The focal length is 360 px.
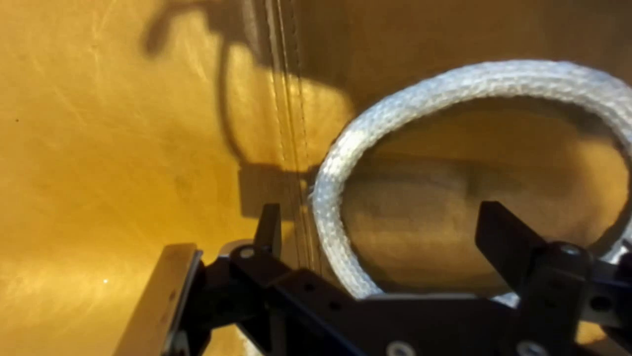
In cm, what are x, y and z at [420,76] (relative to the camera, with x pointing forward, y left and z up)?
(15.5, -4.5, 4.4)

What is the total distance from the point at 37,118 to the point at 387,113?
0.17m

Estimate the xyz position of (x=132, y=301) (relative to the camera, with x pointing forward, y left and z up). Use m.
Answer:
(0.211, 0.106, -0.072)

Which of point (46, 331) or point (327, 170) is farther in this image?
point (46, 331)

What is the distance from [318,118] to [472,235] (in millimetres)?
96

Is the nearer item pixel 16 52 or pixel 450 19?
pixel 450 19

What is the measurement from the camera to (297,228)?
188 millimetres

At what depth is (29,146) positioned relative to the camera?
18.4 cm

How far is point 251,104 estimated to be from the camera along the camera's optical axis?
0.553 feet

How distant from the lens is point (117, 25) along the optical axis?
0.16 metres

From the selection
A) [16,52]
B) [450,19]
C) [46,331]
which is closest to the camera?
[450,19]

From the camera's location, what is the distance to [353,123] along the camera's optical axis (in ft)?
0.54

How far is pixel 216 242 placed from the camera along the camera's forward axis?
0.20 meters

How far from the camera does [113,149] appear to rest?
183 mm

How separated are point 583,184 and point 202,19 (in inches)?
7.32

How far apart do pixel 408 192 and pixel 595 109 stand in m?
0.08

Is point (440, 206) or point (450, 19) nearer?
point (450, 19)

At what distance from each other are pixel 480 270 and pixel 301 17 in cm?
15.1

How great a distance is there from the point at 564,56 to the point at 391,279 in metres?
0.13

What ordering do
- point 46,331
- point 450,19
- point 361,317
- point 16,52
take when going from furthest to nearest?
point 46,331 → point 16,52 → point 450,19 → point 361,317

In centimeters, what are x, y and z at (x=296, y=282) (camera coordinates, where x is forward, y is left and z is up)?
(9.7, 0.5, -2.8)

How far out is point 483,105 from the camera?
158 mm

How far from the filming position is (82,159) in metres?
0.18
